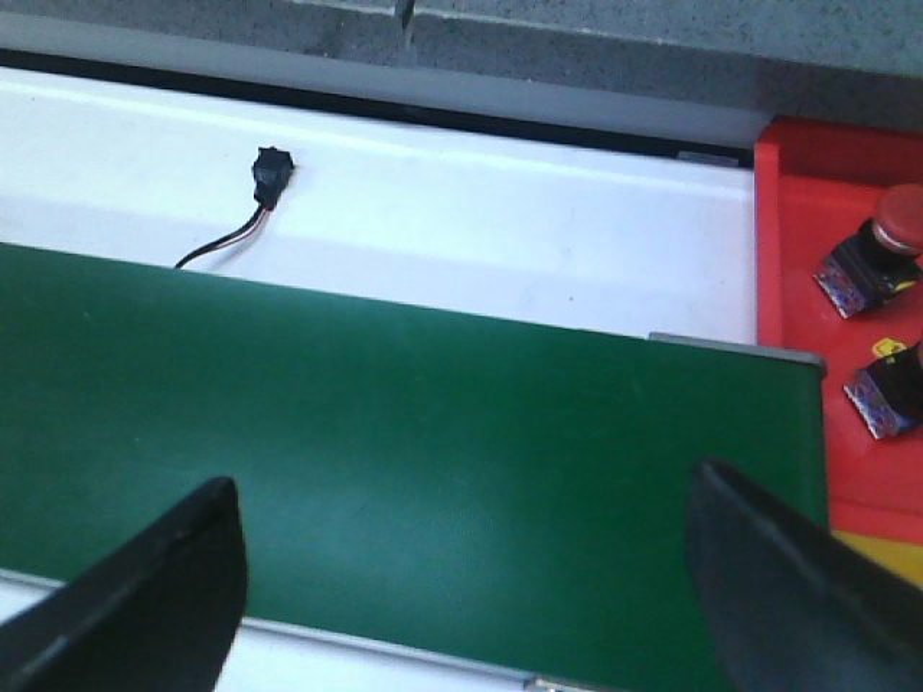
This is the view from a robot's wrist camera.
Would shifting the gripper to the left, as the camera sees it, shrink its sideways misalignment with the red button near (899, 212)?
Answer:
no
If a printed copy of the photo were rotated by 180 degrees once, where would the red tray near (822, 172) be, right or left?
Answer:
left
